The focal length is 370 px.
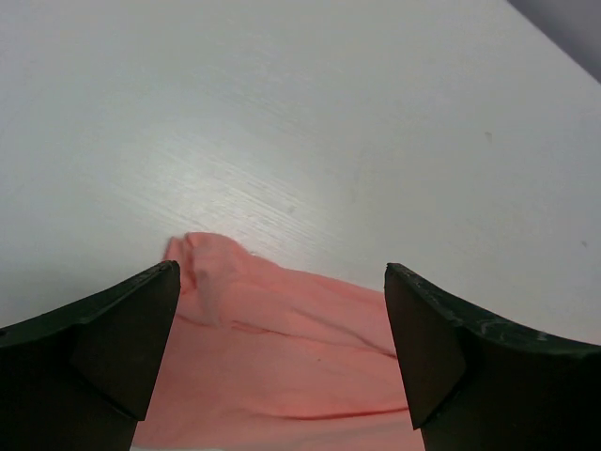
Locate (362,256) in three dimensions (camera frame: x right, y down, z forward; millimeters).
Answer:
(66, 27, 357)

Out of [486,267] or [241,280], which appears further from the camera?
[486,267]

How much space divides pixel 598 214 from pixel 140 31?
57.7 cm

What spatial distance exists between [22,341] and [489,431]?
0.306 ft

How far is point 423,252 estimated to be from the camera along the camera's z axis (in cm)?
38.2

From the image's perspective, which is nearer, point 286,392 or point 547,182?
point 286,392

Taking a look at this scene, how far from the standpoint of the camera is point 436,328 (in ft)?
0.309

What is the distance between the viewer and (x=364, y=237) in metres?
0.359

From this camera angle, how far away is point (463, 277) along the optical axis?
399 mm

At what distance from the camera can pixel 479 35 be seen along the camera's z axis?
419 millimetres

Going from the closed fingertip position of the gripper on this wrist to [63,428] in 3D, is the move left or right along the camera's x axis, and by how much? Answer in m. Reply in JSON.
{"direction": "left", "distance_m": 0.045}

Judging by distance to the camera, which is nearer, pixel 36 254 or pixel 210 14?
pixel 36 254

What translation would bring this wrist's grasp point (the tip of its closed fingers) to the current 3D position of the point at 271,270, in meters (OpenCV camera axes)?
(-0.014, 0.019, 0.176)

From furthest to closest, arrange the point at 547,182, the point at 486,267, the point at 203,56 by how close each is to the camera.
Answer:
the point at 547,182, the point at 486,267, the point at 203,56

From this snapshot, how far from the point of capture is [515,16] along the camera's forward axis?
1.443 feet

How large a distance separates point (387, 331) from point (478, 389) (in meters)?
0.304

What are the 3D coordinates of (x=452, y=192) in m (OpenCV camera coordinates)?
(0.172, -0.040, 0.398)

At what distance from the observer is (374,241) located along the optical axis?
0.362 meters

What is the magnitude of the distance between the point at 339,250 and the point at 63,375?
287mm

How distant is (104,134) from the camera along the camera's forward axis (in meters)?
0.283

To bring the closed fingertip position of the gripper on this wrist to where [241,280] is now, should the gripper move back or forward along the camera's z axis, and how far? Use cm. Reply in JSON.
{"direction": "forward", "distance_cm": 16.6}

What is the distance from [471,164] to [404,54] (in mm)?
141

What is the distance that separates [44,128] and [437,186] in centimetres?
35.9

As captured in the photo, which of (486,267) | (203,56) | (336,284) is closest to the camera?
(203,56)

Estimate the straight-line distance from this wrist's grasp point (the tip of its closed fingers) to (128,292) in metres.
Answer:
0.060

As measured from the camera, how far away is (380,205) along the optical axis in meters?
0.366

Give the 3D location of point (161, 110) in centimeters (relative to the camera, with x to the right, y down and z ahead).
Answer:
(-10.7, -9.6, 29.8)
